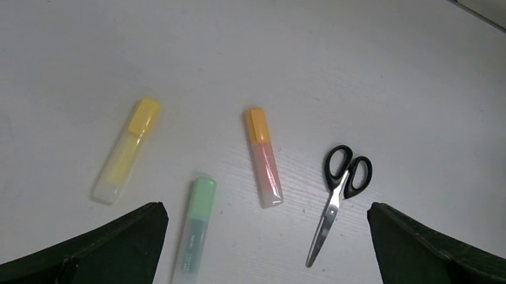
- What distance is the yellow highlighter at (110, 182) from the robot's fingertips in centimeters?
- around 25.2 cm
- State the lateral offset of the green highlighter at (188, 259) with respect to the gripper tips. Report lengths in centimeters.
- 8.8 cm left
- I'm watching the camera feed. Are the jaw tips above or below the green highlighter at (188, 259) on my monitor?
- above
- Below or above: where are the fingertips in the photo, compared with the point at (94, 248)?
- above
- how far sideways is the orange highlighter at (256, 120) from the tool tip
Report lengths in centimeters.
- 2.2 cm left
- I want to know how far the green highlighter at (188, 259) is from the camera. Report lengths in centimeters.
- around 34.5 cm
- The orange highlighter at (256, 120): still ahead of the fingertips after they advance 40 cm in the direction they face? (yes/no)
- no
